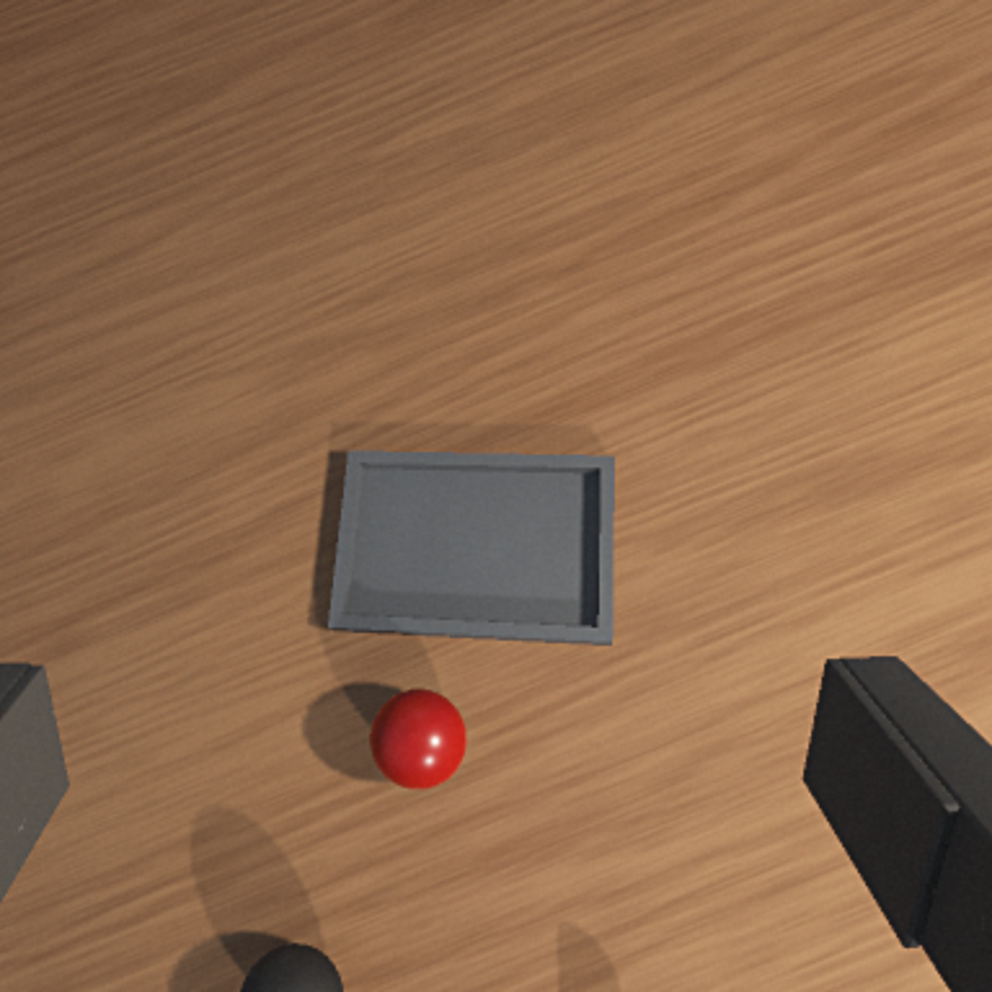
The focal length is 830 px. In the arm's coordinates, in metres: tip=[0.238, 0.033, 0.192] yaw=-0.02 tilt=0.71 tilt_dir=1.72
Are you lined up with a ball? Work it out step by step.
Ball: pixel (417, 740)
Where the gripper would land, going straight down: (523, 757)
Error right in the image: about -0.042 m
Error up in the image: about 0.007 m
Image right, in the arm's axes = (cos(yaw), sin(yaw)) = (cos(-0.02), sin(-0.02)) = (1.000, -0.020)
Image up, in the arm's axes = (-sin(yaw), cos(yaw)) = (0.020, 1.000)
Move = error right * image right + error up * image up = -0.042 * (1.000, -0.020) + 0.007 * (0.020, 1.000) = (-0.042, 0.008) m
New position = tip + move = (0.238, 0.033) + (-0.042, 0.008) = (0.196, 0.041) m
Length of the move = sqrt((-0.042)^2 + 0.008^2) = 0.043 m
Lined up (within 0.02 m)? 0.043 >= 0.02, so no
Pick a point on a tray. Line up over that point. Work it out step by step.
Tray: pixel (476, 546)
Where the gripper would land, going straight down: (523, 757)
Error right in the image: about -0.019 m
Error up in the image: about 0.100 m
Image right, in the arm's axes = (cos(yaw), sin(yaw)) = (cos(-0.02), sin(-0.02)) = (1.000, -0.020)
Image up, in the arm's axes = (-sin(yaw), cos(yaw)) = (0.020, 1.000)
Move = error right * image right + error up * image up = -0.019 * (1.000, -0.020) + 0.100 * (0.020, 1.000) = (-0.017, 0.100) m
New position = tip + move = (0.238, 0.033) + (-0.017, 0.100) = (0.221, 0.133) m
Length of the move = sqrt((-0.017)^2 + 0.100^2) = 0.101 m
Already lined up (within 0.02 m)? 0.101 >= 0.02, so no
